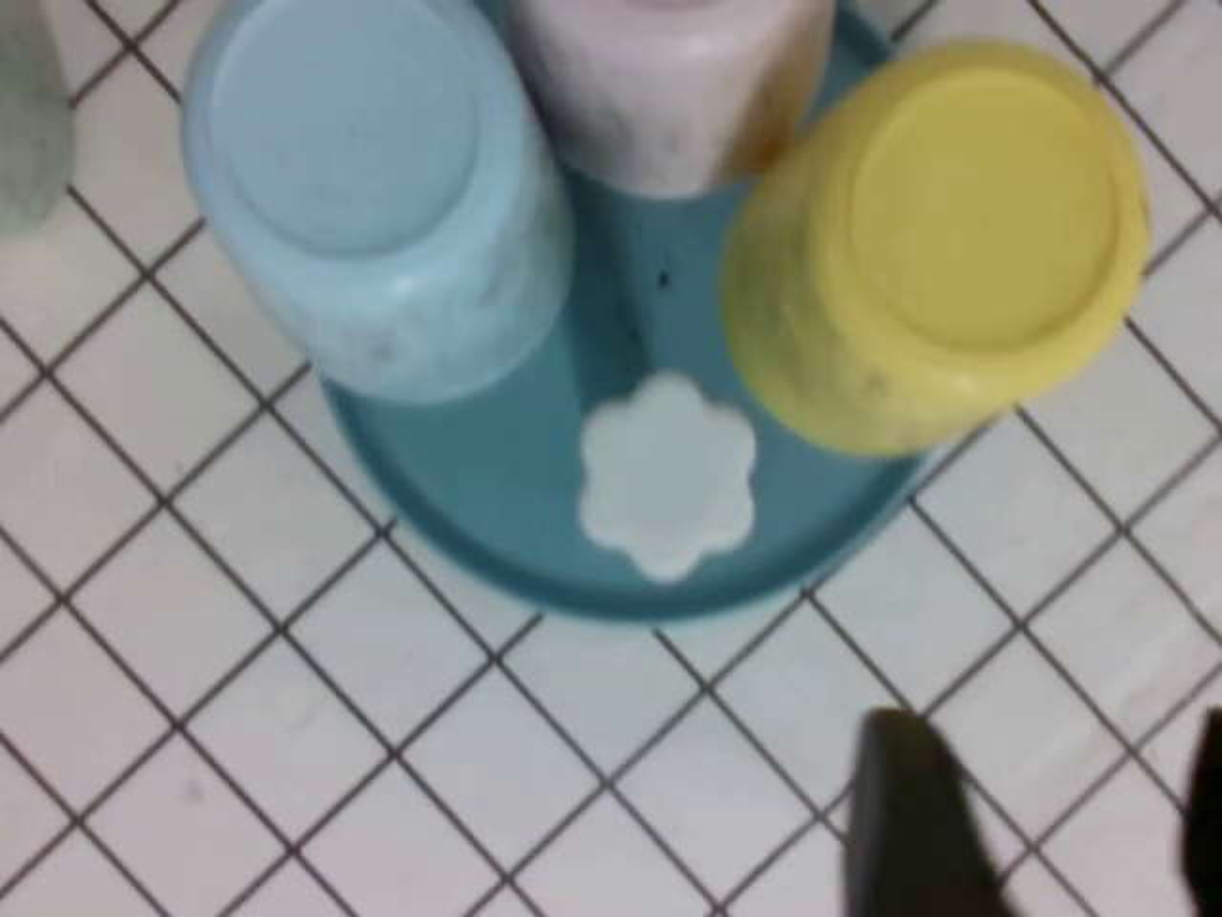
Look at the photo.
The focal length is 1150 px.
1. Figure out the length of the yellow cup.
99 millimetres
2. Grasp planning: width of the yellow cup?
63 millimetres
